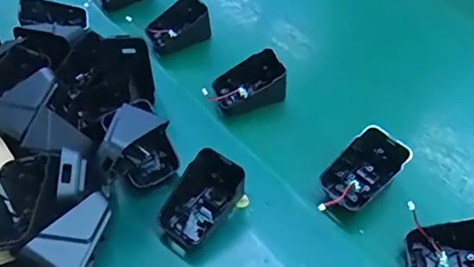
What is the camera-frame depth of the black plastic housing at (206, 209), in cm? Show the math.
Edge pixels: (233, 161), (164, 244)
Real size parallel to the image plane: about 8.1 cm
Apparent size = sqrt((233 - 164)^2 + (244 - 161)^2) = 108 px
Focal length: about 480 px
Distance = focal length * real size / apparent size = 480 * 8.1 / 108 = 36.0 cm
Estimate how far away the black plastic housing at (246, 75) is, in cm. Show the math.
Edge pixels: (214, 93), (286, 70)
Real size parallel to the image plane: about 7.2 cm
Apparent size = sqrt((286 - 214)^2 + (93 - 70)^2) = 76 px
Distance = focal length * real size / apparent size = 480 * 7.2 / 76 = 45.5 cm
